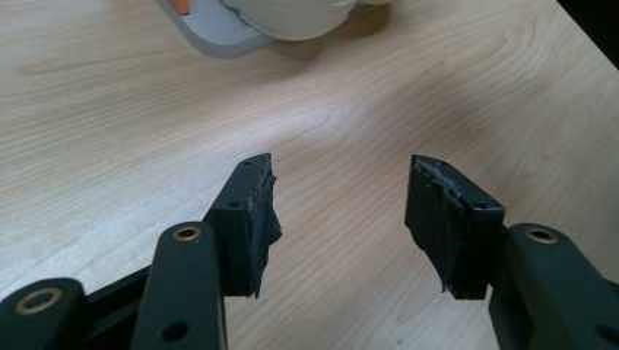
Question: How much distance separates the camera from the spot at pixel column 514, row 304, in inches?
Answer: Around 2.7 in

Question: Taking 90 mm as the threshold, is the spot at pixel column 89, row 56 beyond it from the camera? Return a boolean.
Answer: True

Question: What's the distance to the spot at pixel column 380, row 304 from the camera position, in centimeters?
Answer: Around 18.5 cm

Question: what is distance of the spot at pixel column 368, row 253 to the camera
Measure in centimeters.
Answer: Around 19.5 cm

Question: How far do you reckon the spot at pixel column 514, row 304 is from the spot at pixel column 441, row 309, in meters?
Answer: Around 0.148 m

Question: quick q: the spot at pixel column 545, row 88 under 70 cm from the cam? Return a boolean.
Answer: True

